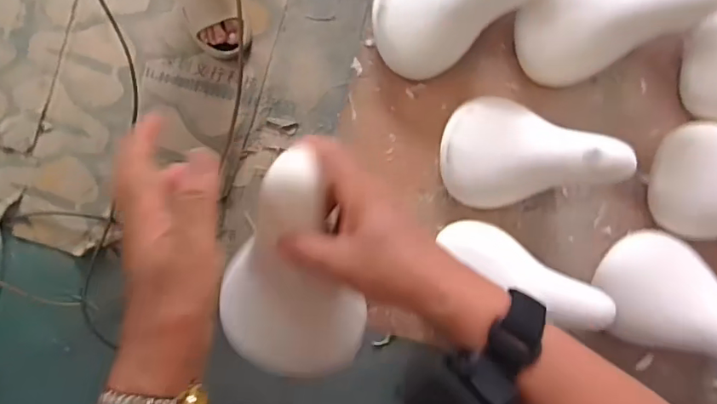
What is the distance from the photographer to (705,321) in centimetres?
49.7

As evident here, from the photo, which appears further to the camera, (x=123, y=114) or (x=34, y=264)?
(x=34, y=264)

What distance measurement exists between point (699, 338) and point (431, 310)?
0.365 metres

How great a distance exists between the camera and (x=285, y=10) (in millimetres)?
1088

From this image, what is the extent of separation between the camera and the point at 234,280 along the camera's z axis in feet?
1.352

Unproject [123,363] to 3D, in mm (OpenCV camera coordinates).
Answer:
(-124, 86, 268)

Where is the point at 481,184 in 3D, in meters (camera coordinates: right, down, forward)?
(0.131, -0.018, 0.542)

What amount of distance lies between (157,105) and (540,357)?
1032 mm

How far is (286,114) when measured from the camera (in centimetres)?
108.4

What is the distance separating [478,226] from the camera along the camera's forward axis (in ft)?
1.871

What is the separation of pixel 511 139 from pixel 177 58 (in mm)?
850

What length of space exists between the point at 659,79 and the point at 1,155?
129.2 cm

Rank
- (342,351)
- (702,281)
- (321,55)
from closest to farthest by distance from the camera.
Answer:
(342,351), (702,281), (321,55)

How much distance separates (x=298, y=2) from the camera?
1.084 meters

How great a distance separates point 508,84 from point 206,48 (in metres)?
0.718

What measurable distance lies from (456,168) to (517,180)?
6.7cm

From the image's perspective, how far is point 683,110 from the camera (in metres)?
0.572

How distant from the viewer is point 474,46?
59.5 cm

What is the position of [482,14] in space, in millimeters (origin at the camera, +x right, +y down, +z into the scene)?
(129, -195, 530)

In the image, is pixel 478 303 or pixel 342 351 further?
pixel 342 351

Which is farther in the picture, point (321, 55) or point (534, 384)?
point (321, 55)

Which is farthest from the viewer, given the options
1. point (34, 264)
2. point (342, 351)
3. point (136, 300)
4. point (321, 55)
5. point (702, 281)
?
point (34, 264)

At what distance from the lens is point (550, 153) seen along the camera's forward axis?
0.501 m
